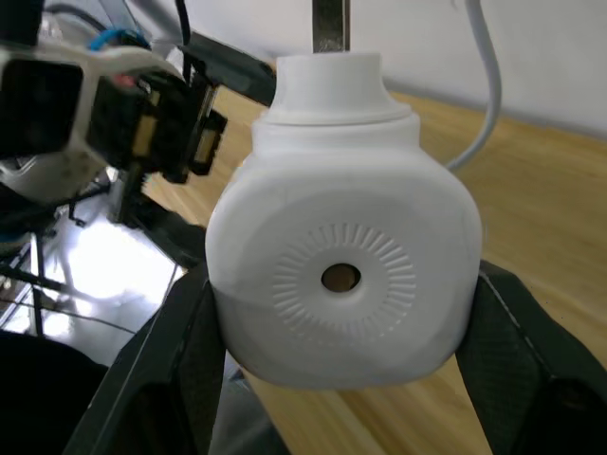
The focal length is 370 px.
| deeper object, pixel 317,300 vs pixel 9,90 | pixel 9,90 |
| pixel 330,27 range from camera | 3 inches |
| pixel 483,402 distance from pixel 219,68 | 6 inches |
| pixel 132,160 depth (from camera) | 7 inches |
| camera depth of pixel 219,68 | 6 inches |
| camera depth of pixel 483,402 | 3 inches |
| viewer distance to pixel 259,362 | 3 inches |
